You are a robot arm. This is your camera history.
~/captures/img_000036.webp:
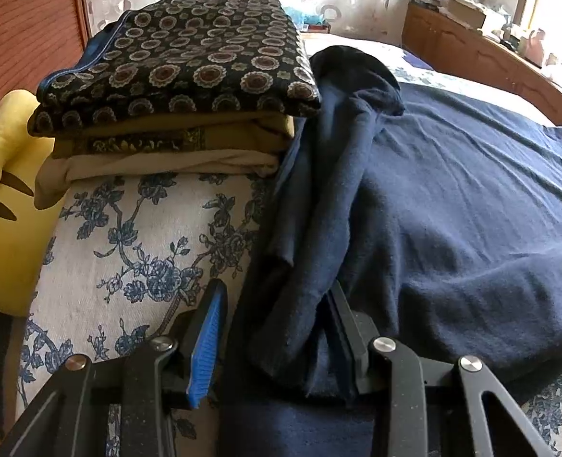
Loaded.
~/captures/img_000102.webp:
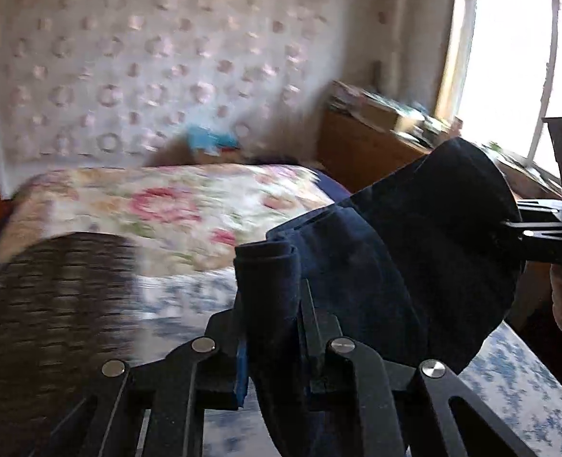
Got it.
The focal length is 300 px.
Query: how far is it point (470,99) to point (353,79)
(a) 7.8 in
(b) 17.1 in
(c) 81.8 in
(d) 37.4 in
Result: d
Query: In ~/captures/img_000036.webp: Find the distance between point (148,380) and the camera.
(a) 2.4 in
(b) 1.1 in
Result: a
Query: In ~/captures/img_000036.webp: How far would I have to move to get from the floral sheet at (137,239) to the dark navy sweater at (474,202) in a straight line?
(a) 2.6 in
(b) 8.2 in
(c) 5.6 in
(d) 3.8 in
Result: b
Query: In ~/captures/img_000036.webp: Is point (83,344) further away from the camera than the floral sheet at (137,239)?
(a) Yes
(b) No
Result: b
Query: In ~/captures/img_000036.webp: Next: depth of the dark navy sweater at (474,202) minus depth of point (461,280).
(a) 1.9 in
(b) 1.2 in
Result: a
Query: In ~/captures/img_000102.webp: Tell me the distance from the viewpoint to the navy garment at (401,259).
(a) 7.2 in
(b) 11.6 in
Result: a
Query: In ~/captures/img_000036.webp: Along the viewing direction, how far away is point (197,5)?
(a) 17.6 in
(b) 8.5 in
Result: b
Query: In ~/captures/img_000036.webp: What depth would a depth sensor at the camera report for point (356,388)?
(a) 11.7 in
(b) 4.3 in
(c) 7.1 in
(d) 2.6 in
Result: d
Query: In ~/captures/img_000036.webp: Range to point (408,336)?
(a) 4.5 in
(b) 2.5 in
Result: a
